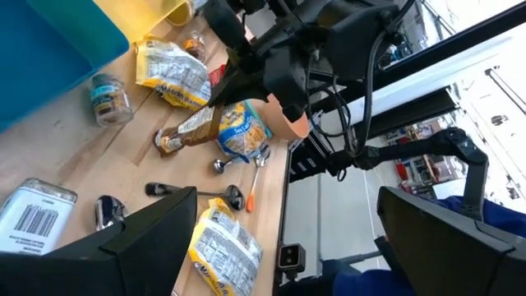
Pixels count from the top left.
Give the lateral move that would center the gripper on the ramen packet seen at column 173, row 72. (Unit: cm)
Looks like 15.1 centimetres to the left.
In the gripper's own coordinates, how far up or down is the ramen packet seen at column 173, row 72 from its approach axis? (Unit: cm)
It's 2.9 centimetres up in the gripper's frame.
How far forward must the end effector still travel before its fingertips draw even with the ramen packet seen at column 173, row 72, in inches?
The ramen packet seen at column 173, row 72: 12.7 inches.
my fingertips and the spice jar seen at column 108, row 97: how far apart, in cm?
29.2 centimetres in a straight line.
